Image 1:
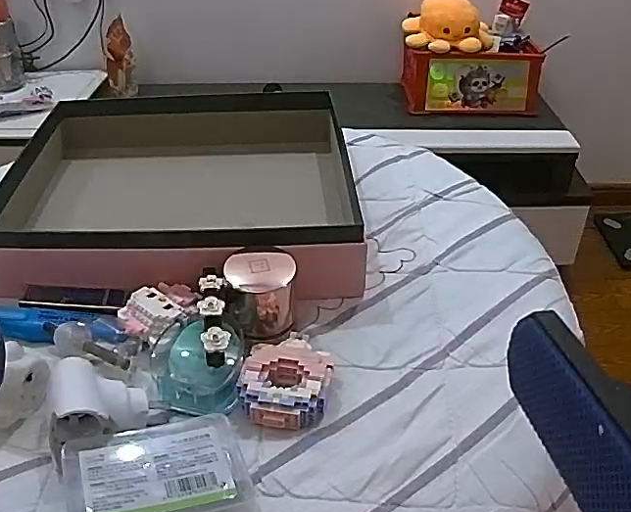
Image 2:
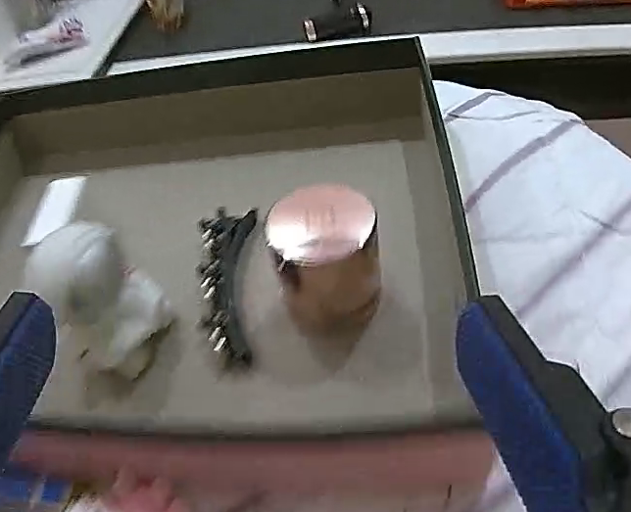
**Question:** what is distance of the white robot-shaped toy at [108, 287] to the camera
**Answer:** Around 24.4 centimetres.

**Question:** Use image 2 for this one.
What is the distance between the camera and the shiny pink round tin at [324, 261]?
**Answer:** It's about 23.3 centimetres away.

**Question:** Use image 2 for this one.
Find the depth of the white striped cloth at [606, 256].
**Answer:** About 27.6 centimetres from the camera.

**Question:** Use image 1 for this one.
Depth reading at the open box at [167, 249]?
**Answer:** It's about 39.6 centimetres away.

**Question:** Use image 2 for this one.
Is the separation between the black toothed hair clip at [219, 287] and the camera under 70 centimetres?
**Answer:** Yes.

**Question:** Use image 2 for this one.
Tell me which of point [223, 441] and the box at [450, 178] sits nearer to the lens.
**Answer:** Point [223, 441] is closer to the camera.

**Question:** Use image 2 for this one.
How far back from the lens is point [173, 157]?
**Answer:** About 37.4 centimetres from the camera.

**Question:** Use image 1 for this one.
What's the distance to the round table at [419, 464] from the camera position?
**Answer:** I'd estimate 31.4 centimetres.

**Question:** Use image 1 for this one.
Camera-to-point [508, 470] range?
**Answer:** Depth: 30.7 centimetres.

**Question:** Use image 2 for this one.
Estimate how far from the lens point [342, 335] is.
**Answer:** Close to 27.3 centimetres.

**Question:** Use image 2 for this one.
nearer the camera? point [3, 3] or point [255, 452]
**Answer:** Point [255, 452] is closer.

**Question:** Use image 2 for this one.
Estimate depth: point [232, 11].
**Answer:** I'd estimate 120.3 centimetres.

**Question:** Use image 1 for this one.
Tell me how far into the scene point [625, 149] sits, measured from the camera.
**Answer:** Approximately 170.4 centimetres.

